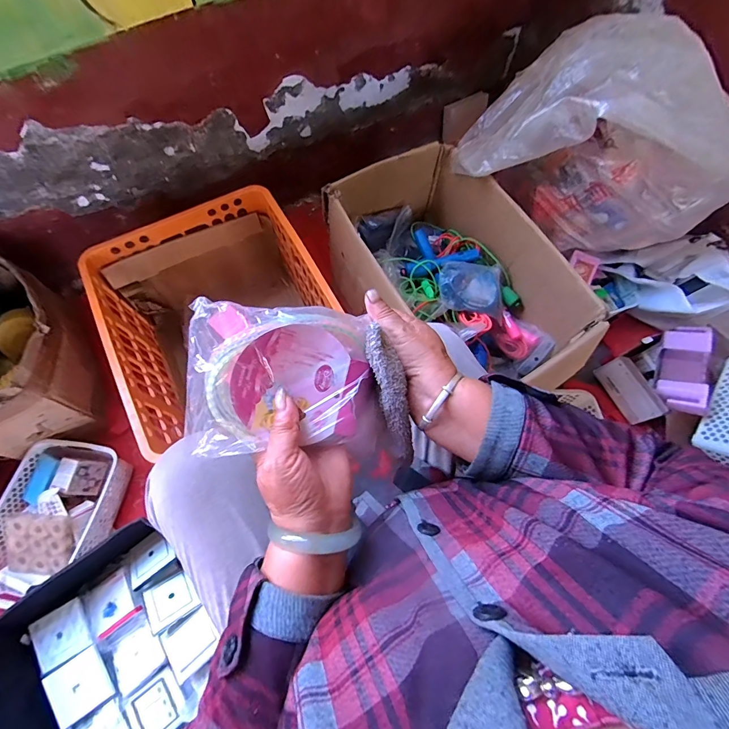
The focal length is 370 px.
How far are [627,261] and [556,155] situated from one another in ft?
1.04

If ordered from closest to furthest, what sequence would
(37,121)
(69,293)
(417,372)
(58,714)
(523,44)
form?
1. (417,372)
2. (58,714)
3. (37,121)
4. (69,293)
5. (523,44)

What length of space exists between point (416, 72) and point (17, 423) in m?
1.29

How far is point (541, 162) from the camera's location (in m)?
0.86

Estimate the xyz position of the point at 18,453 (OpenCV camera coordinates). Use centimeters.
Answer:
(-71.9, 18.5, 77.8)

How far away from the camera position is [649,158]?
0.69 metres

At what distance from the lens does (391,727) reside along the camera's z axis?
19.0 cm

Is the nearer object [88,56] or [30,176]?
[88,56]

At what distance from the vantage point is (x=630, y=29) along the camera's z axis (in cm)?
67.2

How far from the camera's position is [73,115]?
70.4 centimetres

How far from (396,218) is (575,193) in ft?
1.28

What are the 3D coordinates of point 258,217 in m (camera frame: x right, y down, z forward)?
(-0.240, -0.334, 0.851)

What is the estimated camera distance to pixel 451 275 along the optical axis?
2.663ft

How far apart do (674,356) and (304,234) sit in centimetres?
103.7

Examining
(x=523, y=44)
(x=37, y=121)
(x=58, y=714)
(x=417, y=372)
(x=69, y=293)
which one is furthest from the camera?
(x=523, y=44)

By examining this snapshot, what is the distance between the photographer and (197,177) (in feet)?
3.05

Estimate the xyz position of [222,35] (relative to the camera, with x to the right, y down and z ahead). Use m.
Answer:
(-0.281, -0.650, 0.741)

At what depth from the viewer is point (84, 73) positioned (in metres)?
0.67

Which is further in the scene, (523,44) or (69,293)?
(523,44)

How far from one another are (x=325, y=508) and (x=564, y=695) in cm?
17.9

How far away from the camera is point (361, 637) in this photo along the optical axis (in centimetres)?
23.5

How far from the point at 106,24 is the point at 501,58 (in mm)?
1129

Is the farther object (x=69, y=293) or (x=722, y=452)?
(x=69, y=293)
